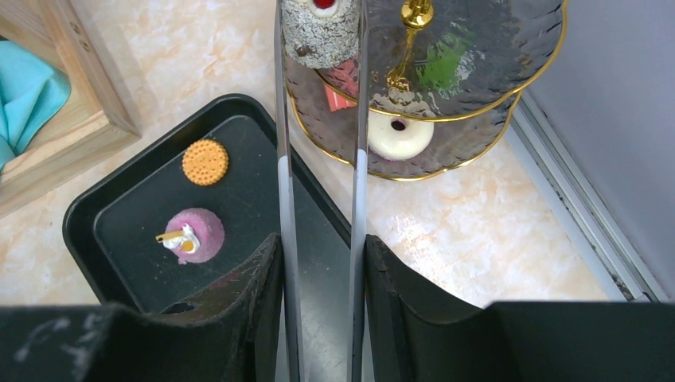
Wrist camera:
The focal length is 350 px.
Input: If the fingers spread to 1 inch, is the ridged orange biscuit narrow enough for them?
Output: Nope.
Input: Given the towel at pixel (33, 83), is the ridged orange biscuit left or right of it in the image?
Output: Right.
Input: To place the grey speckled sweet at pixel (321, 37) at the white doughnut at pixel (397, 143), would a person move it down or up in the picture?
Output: Down.
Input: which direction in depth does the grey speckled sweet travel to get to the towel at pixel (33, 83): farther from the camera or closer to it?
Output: Farther.
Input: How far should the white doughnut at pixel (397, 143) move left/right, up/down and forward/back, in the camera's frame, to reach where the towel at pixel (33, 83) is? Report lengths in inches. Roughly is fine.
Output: Left by 15 inches; up by 3 inches; forward by 1 inch.
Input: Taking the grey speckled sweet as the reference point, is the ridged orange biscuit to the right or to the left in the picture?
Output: Left.
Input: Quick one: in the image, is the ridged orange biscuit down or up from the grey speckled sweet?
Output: Down.
